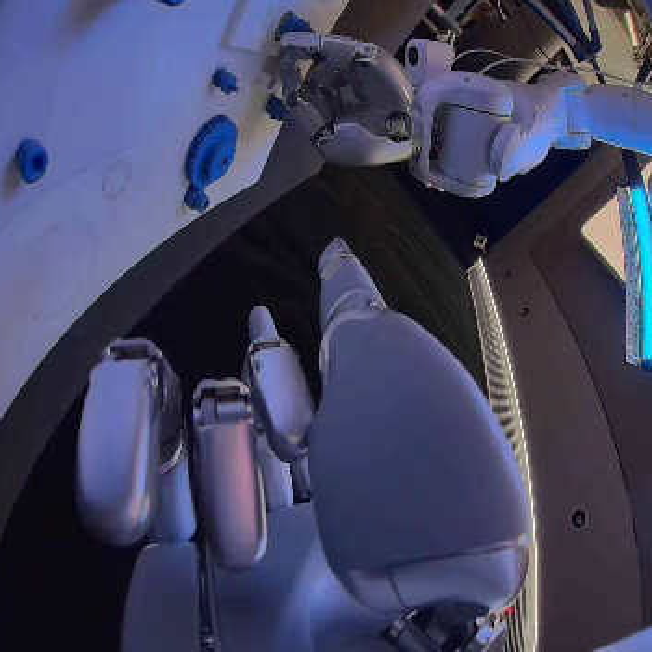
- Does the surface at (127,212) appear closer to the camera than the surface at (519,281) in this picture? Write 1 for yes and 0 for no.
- 1
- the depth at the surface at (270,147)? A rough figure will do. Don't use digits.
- thirty-four centimetres
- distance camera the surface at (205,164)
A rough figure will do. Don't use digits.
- twenty centimetres
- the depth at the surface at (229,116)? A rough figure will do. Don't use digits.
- twenty-one centimetres
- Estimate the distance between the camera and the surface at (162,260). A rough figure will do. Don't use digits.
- twenty-seven centimetres
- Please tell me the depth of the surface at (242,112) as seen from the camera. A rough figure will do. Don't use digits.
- twenty-two centimetres
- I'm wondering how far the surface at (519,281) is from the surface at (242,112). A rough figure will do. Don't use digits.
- two hundred fifty-eight centimetres
